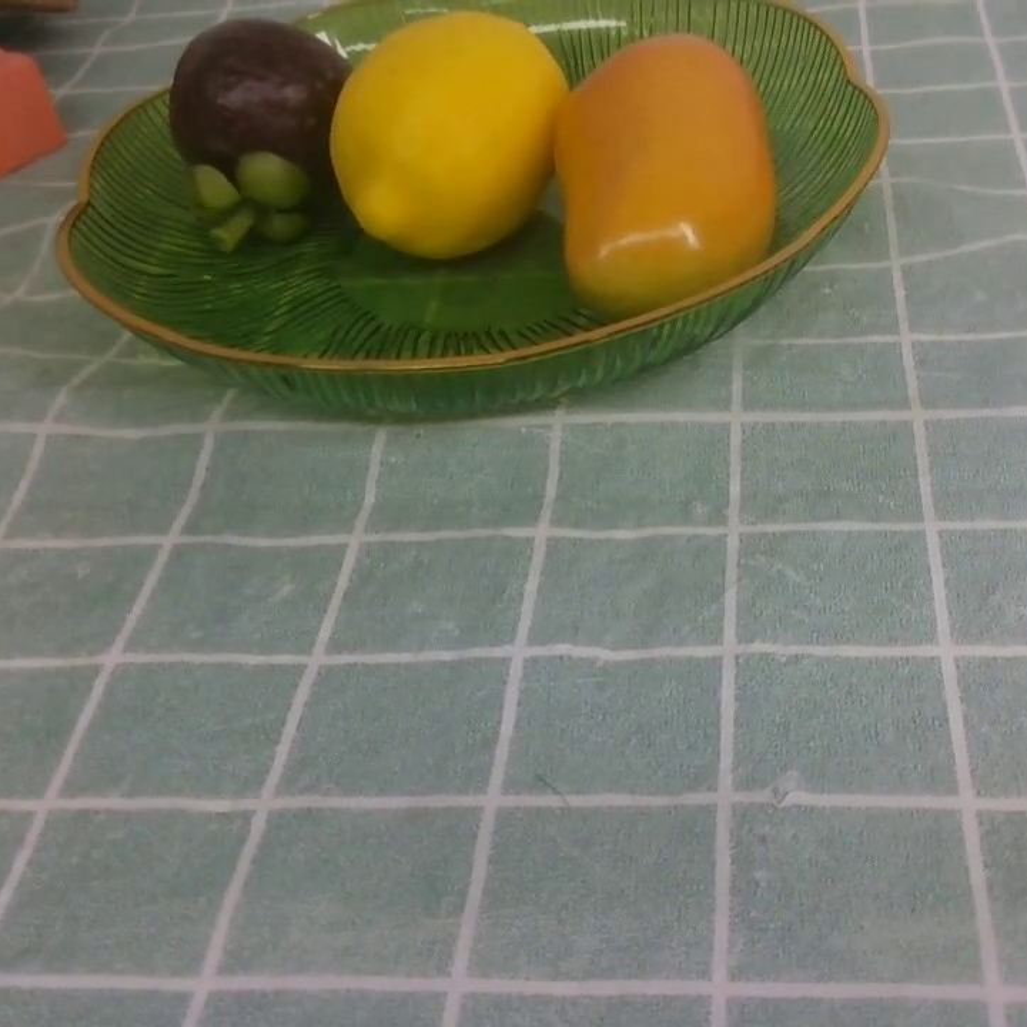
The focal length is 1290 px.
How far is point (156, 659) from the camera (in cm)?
30.3
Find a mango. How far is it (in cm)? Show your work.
Pixel: (666, 176)
Endpoints: (560, 188), (772, 158)
Size in pixels = sqrt((772 - 560)**2 + (188 - 158)**2) = 214 px
Physical size ~ 6.0 cm
Depth = focal length * physical size / size in pixels = 1290 * 6.0 / 214 = 36.2 cm
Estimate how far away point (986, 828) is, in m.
0.252
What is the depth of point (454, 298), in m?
0.402
